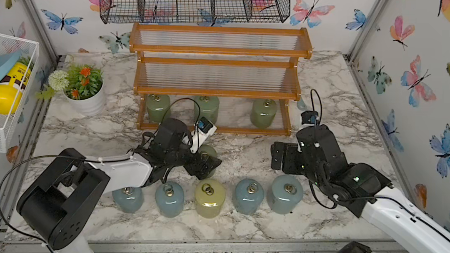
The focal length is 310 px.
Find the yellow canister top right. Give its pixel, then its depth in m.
(210, 195), 0.801 m
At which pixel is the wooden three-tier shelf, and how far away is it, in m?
(245, 79), 1.165 m
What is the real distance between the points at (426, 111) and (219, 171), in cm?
61.1
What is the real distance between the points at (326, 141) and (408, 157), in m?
0.63
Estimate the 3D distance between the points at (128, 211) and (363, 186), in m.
0.59
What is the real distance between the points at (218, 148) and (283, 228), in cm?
28.6
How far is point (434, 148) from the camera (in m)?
0.86
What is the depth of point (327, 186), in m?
0.57
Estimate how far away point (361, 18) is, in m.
1.14
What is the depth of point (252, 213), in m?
0.86
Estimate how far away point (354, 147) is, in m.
0.99
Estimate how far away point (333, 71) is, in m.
1.20
